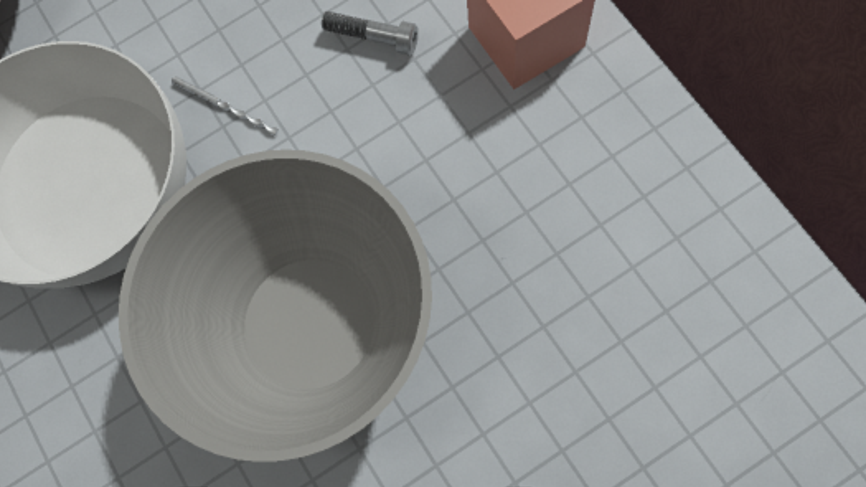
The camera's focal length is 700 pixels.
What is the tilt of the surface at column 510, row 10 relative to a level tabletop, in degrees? 0 deg
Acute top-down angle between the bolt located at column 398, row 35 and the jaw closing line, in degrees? 16 deg
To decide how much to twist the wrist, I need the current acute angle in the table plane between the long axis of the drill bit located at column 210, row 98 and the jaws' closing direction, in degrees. 29 deg
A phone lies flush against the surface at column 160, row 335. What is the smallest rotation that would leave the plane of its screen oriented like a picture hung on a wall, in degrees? 25 deg
